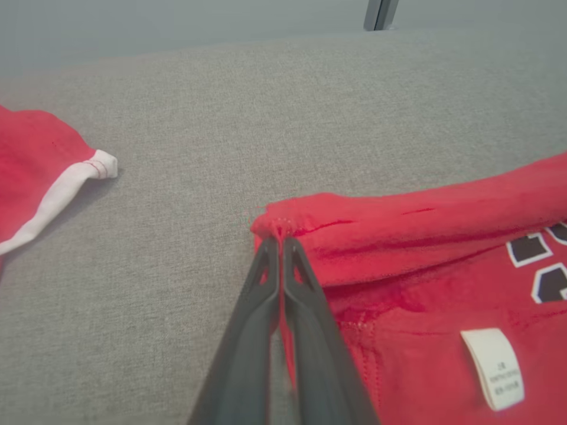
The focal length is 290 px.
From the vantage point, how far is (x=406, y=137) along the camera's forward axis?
21.7cm

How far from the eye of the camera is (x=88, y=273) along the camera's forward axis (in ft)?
0.522

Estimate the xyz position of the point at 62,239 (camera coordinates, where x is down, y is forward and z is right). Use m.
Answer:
(0.016, 0.171, -0.131)

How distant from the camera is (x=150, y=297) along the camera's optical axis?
0.497 feet

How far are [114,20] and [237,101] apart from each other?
1.407ft

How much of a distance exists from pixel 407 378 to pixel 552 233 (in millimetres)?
136

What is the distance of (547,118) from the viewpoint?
23.6 cm

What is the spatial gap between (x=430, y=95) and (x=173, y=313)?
0.260 metres

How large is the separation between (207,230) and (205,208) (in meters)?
0.016

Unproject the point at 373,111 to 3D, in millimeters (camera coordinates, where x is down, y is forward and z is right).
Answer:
(-81, 236, 73)

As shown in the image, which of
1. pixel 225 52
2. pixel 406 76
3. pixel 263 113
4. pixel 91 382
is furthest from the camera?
pixel 225 52

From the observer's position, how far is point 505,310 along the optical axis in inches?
5.65

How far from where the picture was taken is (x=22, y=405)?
0.413ft

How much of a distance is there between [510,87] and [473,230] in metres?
0.193

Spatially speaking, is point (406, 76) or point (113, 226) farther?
point (406, 76)

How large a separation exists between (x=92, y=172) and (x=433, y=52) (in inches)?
13.16

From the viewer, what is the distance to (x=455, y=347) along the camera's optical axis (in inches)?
4.94

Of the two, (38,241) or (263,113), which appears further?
(263,113)

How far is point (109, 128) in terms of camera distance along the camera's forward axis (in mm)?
228

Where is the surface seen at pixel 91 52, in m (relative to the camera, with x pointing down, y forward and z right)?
(-0.289, 0.529, -0.347)

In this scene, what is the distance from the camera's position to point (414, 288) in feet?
0.501

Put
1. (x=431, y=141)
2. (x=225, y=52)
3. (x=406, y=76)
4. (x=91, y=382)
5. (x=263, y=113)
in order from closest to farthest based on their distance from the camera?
1. (x=91, y=382)
2. (x=431, y=141)
3. (x=263, y=113)
4. (x=406, y=76)
5. (x=225, y=52)

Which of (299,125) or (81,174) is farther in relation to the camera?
(299,125)
